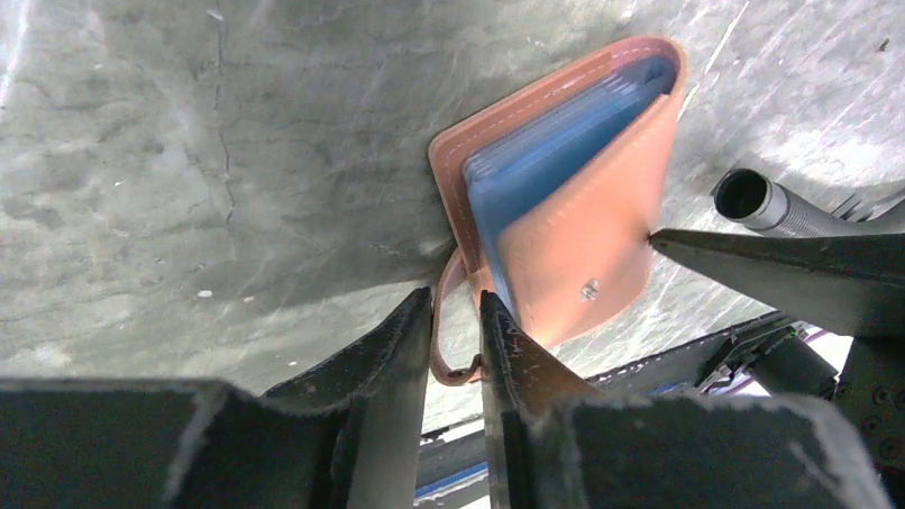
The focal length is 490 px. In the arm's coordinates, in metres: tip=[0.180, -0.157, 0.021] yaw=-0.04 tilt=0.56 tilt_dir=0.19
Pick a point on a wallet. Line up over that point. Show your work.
Wallet: at (550, 166)
Spot straight below the gripper: (431, 267)
Gap right in the picture ~ 0.027 m
Gap up in the picture ~ 0.041 m
Picture right, in the arm's axes = (cos(yaw), sin(yaw)) = (cos(-0.04), sin(-0.04)) = (0.999, -0.040)
Picture up, in the arm's axes = (-sin(yaw), cos(yaw)) = (0.040, 0.999)
Move = gap right * picture right + gap up * picture up = 0.027 * (0.999, -0.040) + 0.041 * (0.040, 0.999) = (0.029, 0.040) m
Target = tip + move = (0.180, -0.157) + (0.029, 0.040) = (0.209, -0.117) m
Distance to move = sqrt(0.029**2 + 0.040**2) = 0.049 m
Lined up before the move (within 0.02 m)? 0.049 >= 0.02, so no
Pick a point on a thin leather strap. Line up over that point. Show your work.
Thin leather strap: at (450, 283)
Spot straight below the gripper: (431, 267)
Gap right in the picture ~ 0.004 m
Gap up in the picture ~ -0.009 m
Picture right, in the arm's axes = (cos(yaw), sin(yaw)) = (cos(-0.04), sin(-0.04)) = (0.999, -0.040)
Picture up, in the arm's axes = (-sin(yaw), cos(yaw)) = (0.040, 0.999)
Move = gap right * picture right + gap up * picture up = 0.004 * (0.999, -0.040) + (-0.009) * (0.040, 0.999) = (0.004, -0.009) m
Target = tip + move = (0.180, -0.157) + (0.004, -0.009) = (0.184, -0.166) m
Distance to move = sqrt(0.004**2 + (-0.009)**2) = 0.010 m
Lined up before the move (within 0.02 m)? 0.010 < 0.02, so yes
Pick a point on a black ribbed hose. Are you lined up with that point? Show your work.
Black ribbed hose: at (755, 202)
Spot straight below the gripper: (431, 267)
Gap right in the picture ~ 0.153 m
Gap up in the picture ~ -0.023 m, ignoring height (the point only appears above the landing spot because of the viewpoint)
Picture right, in the arm's axes = (cos(yaw), sin(yaw)) = (cos(-0.04), sin(-0.04)) = (0.999, -0.040)
Picture up, in the arm's axes = (-sin(yaw), cos(yaw)) = (0.040, 0.999)
Move = gap right * picture right + gap up * picture up = 0.153 * (0.999, -0.040) + (-0.023) * (0.040, 0.999) = (0.152, -0.029) m
Target = tip + move = (0.180, -0.157) + (0.152, -0.029) = (0.332, -0.186) m
Distance to move = sqrt(0.152**2 + (-0.029)**2) = 0.155 m
Lined up (within 0.02 m)? 0.155 >= 0.02, so no
